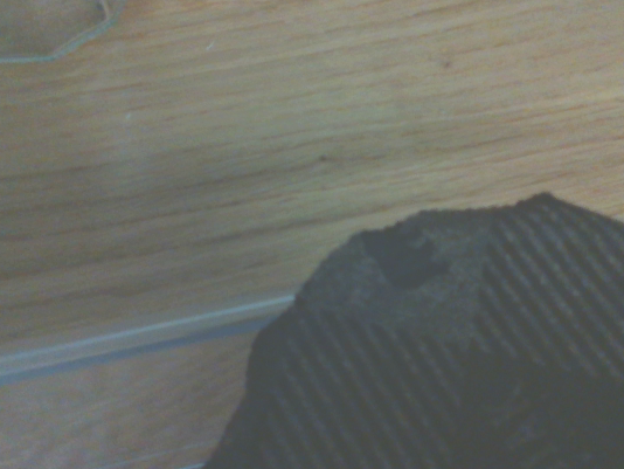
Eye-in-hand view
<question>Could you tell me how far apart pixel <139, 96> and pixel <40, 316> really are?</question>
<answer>6.7 cm</answer>
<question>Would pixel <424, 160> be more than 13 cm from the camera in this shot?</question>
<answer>yes</answer>
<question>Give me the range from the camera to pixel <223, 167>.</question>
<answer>19.4 cm</answer>
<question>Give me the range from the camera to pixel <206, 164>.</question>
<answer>19.4 cm</answer>
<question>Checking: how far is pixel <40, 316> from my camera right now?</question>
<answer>17.6 cm</answer>
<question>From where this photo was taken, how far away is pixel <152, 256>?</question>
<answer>18.3 cm</answer>
